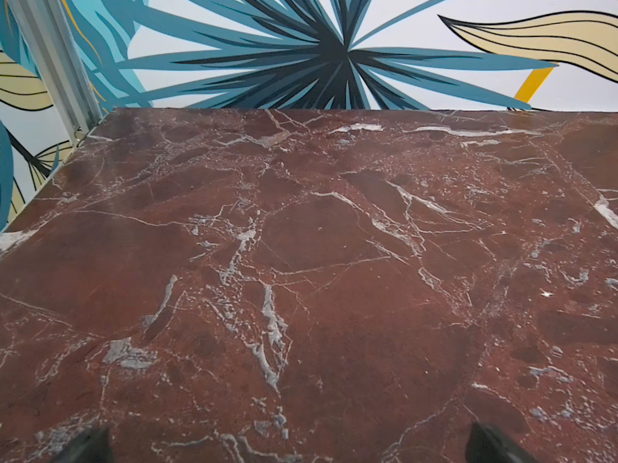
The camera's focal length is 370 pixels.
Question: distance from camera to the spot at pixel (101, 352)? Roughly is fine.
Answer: 21 centimetres

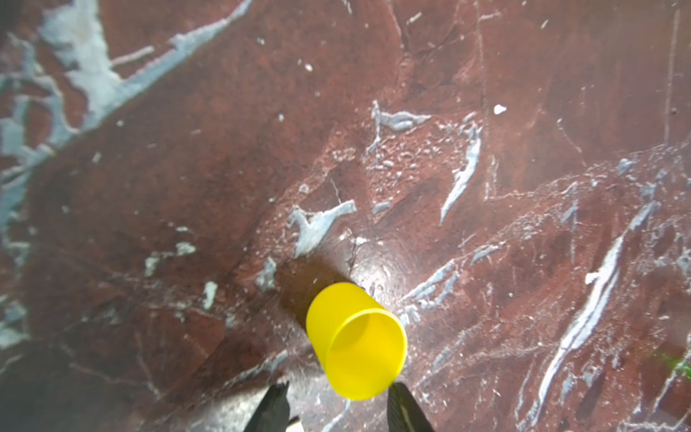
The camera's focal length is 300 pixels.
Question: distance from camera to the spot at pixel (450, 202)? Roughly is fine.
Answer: 12 centimetres

